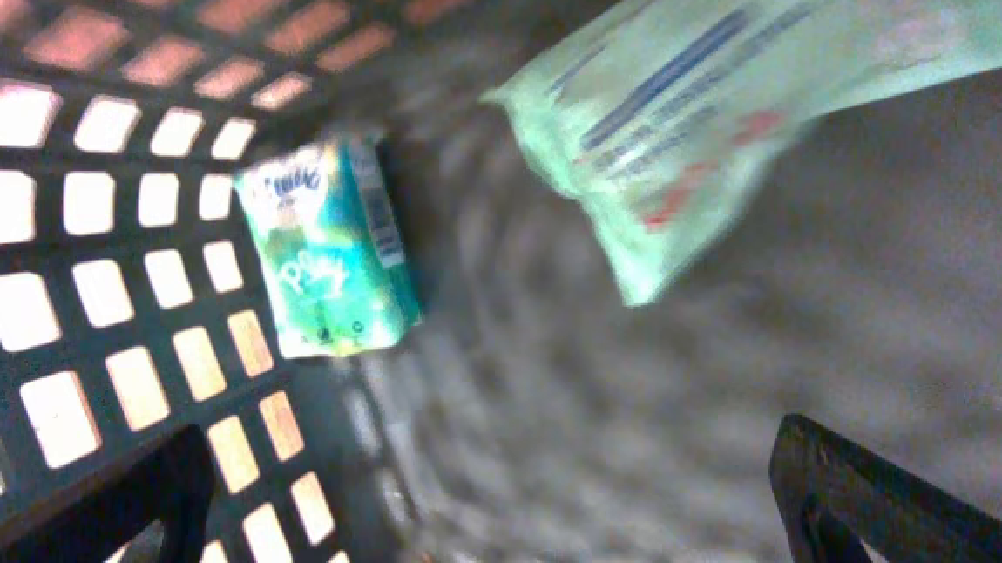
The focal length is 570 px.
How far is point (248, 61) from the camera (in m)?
0.174
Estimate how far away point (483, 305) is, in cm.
21.1
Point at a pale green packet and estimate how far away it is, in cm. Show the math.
Pixel: (311, 194)
Opposite edges: (300, 148), (355, 352)
Span in the image = √((355 − 300)² + (352 − 148)²) = 211 px
Actual span ≈ 7.4 cm
Depth = focal length × actual span / span in the image = 570 × 7.4 / 211 = 20.0 cm
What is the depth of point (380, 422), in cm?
23.6
